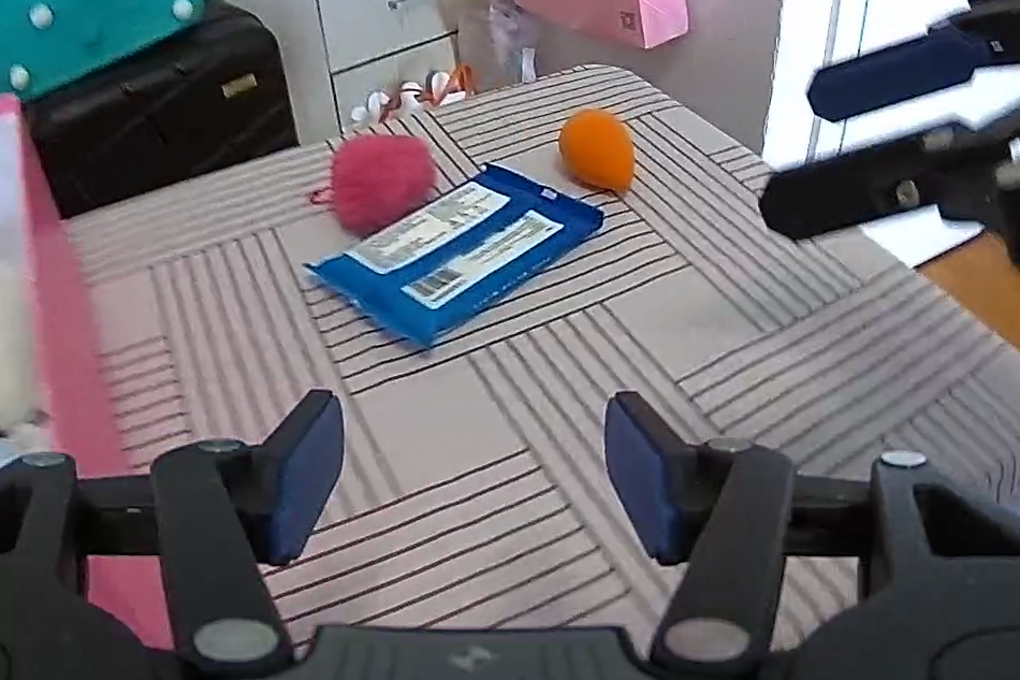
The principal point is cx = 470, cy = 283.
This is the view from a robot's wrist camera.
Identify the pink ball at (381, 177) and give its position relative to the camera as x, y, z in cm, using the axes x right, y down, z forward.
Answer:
-4.6, -2.4, 42.7
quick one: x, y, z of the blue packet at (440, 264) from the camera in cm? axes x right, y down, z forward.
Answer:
-1.3, 2.0, 39.1
